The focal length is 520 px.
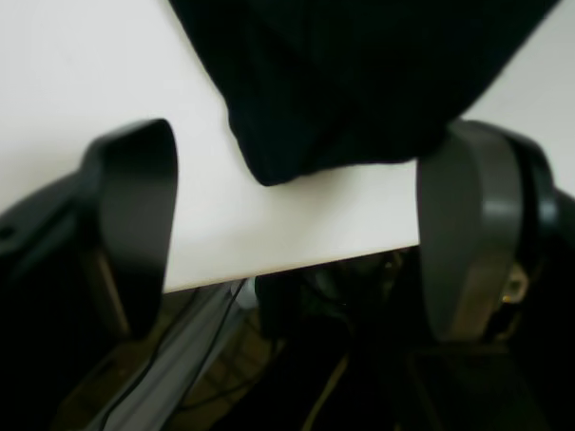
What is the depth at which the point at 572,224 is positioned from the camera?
7.6 cm

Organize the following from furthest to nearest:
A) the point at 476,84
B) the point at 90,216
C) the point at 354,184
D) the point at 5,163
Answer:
the point at 5,163 → the point at 354,184 → the point at 476,84 → the point at 90,216

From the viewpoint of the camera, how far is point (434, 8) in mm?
111

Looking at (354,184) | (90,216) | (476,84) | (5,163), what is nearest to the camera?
(90,216)

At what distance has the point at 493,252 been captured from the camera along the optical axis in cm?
7.6

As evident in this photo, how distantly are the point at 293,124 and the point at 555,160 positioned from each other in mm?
72

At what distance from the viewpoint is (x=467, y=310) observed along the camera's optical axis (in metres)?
0.083

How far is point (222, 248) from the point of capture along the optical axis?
20.9 centimetres

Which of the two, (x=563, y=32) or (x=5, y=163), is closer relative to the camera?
(x=563, y=32)

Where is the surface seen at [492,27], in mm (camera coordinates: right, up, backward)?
(47, 43, -114)

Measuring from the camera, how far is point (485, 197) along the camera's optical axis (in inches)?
2.94

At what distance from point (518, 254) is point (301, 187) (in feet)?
0.345

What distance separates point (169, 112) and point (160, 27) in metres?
0.030

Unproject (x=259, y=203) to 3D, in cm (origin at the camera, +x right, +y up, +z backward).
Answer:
(-1.0, 0.5, -18.9)

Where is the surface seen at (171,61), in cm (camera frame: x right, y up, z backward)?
(-3.9, 5.3, -17.5)

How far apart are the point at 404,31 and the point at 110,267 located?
0.263 ft

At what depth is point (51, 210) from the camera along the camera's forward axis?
0.268ft

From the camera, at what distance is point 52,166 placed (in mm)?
233

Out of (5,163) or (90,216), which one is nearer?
(90,216)

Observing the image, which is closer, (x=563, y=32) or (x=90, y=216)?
(x=90, y=216)

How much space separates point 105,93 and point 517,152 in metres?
0.162

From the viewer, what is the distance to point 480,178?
3.00 inches

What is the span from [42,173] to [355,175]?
6.03 inches
